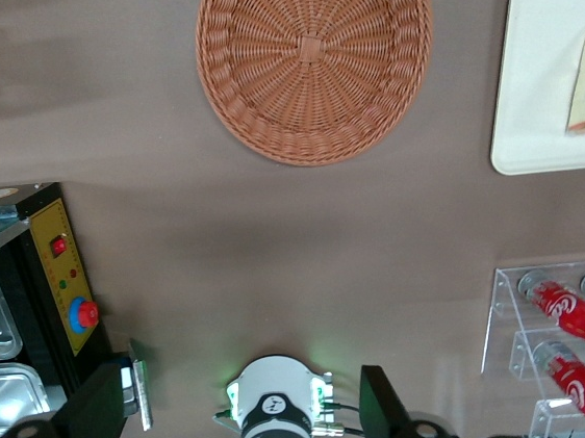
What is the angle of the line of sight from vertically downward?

Approximately 21 degrees

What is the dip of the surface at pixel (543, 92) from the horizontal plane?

Approximately 1 degree

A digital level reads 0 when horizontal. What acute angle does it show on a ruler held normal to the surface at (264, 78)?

Approximately 89 degrees

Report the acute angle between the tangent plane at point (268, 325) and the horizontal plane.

Approximately 0 degrees

